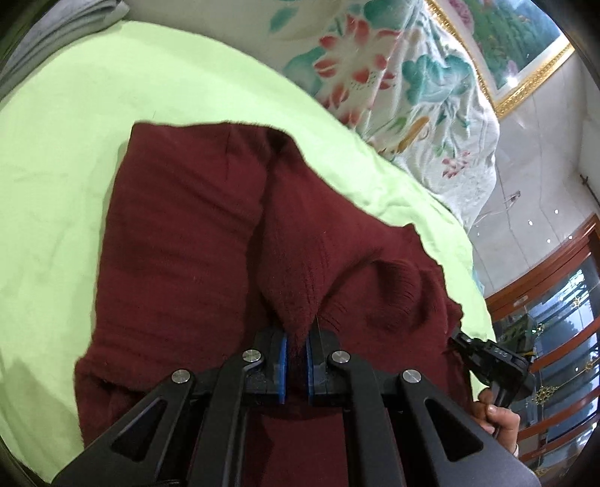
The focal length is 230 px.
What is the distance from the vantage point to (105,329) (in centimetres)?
7.7

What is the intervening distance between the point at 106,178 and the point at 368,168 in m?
0.394

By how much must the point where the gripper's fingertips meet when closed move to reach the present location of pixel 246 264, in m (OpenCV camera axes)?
(-0.029, -0.028, 0.009)

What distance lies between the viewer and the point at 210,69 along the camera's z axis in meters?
0.207

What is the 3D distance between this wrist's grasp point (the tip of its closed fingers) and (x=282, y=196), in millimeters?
90

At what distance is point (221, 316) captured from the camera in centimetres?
11.5

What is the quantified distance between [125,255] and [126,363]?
55mm

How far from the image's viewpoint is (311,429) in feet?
0.400

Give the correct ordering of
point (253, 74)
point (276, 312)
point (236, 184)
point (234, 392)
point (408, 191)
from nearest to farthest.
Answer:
point (234, 392) → point (276, 312) → point (236, 184) → point (253, 74) → point (408, 191)

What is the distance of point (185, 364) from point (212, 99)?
0.787ft

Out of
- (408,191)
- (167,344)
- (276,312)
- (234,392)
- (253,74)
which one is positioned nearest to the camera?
(234,392)

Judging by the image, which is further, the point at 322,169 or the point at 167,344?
the point at 322,169

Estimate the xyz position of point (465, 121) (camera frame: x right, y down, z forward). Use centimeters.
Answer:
(47.5, -36.6, 44.2)

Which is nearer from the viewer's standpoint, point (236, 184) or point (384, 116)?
point (236, 184)

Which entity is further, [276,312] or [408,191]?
[408,191]

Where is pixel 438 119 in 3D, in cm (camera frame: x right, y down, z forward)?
(35.3, -32.9, 42.2)

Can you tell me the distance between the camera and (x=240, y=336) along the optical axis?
11.5 cm

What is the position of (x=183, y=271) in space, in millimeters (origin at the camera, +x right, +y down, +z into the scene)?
(-59, 10, 113)

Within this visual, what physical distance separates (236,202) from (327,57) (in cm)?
33.6

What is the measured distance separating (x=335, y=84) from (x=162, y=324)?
0.437m

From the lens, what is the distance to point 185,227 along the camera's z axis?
0.403ft

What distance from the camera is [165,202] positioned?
0.118 metres

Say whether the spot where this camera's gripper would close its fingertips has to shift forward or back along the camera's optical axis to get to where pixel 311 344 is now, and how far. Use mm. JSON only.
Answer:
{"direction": "back", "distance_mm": 42}

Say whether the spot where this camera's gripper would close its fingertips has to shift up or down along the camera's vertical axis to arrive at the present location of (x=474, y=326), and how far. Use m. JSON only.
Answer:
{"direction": "down", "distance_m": 0.150}

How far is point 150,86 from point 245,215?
0.566 ft

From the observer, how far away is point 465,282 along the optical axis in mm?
539

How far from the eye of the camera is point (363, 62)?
0.953ft
